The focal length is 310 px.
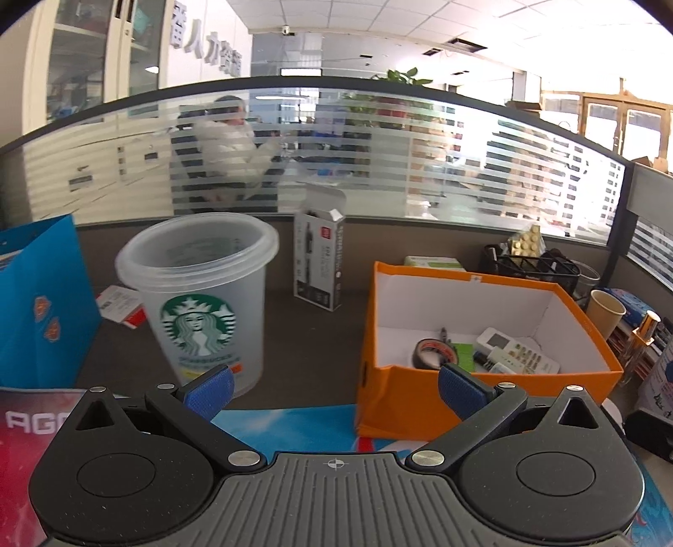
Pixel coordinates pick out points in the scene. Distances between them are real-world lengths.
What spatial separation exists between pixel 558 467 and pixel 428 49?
19.152 feet

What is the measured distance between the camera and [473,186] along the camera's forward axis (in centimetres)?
47.0

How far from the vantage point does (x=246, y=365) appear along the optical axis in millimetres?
320

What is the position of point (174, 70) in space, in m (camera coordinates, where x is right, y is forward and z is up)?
(-1.212, 1.667, 1.634)

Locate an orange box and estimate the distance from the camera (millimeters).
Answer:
[396, 396], 254 millimeters

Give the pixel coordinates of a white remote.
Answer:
(517,354)

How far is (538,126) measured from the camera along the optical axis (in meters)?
0.410

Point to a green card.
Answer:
(463,351)

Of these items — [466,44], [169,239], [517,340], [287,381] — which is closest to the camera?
[169,239]

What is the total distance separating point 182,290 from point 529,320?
46.8cm

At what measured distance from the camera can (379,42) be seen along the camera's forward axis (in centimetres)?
386.5

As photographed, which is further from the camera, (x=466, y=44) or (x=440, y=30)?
(x=466, y=44)

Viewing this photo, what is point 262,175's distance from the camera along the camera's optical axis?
0.446 m

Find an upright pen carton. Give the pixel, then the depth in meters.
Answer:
(318, 261), 0.456 meters

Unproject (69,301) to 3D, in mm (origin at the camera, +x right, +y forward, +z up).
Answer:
(-374, 318, -15)

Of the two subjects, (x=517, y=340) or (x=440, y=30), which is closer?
(x=517, y=340)

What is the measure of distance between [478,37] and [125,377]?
497.3cm

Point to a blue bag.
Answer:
(38, 303)

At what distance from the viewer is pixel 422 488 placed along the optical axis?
0.050m

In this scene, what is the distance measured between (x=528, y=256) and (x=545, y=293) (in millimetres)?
111

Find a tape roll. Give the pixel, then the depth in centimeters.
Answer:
(433, 352), 37.2 centimeters

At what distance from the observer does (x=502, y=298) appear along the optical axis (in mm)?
409

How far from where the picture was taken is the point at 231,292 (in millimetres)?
255
